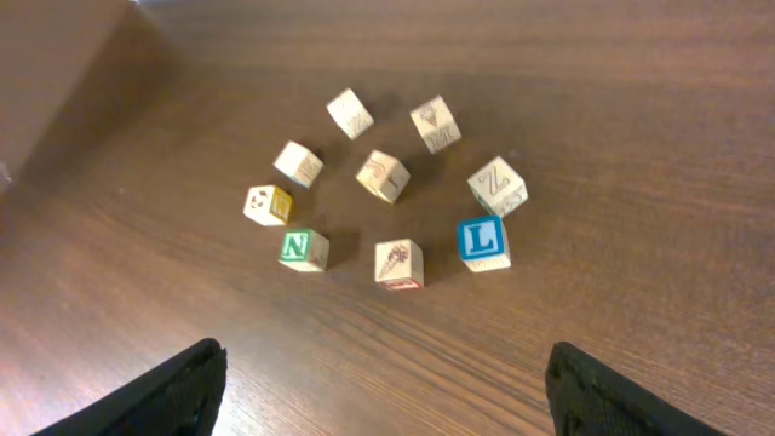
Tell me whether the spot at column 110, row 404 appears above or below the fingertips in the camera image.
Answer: Below.
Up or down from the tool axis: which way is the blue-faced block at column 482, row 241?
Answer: Down.
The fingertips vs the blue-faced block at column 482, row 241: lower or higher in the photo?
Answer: Lower.
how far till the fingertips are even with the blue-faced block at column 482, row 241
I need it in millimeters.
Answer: Roughly 173 millimeters.
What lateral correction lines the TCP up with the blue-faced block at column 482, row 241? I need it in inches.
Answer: 2.7 inches to the right.
